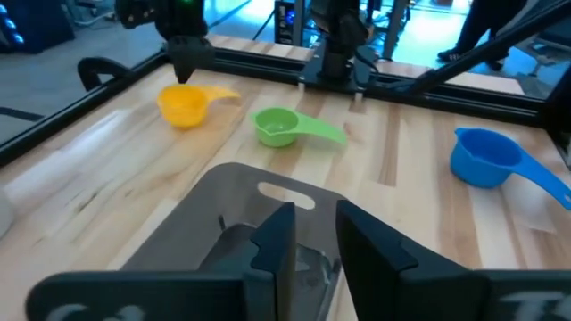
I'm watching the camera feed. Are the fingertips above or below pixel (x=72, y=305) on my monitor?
above

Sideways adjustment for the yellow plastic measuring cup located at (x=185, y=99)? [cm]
18 cm left

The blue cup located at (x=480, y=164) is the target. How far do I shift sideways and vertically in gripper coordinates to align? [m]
0.23 m right / 0.07 m down

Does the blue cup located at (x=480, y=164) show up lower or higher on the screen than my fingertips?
higher

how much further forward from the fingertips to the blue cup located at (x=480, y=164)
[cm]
23 cm

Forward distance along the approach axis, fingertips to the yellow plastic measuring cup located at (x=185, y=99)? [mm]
385 mm

